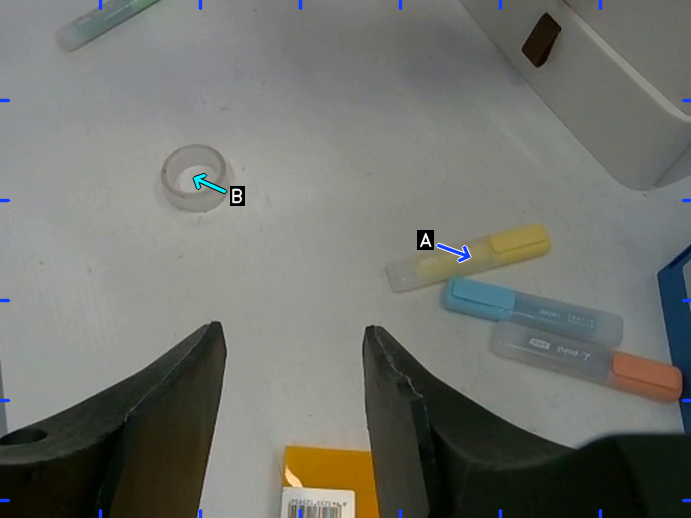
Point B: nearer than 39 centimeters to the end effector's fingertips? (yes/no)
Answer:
Yes
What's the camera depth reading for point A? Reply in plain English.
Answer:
Point A sits 38.8 centimeters from the camera.
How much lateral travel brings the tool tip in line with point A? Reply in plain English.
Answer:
Measured sideways from the fingers, the position of point A is 11.2 centimeters right.
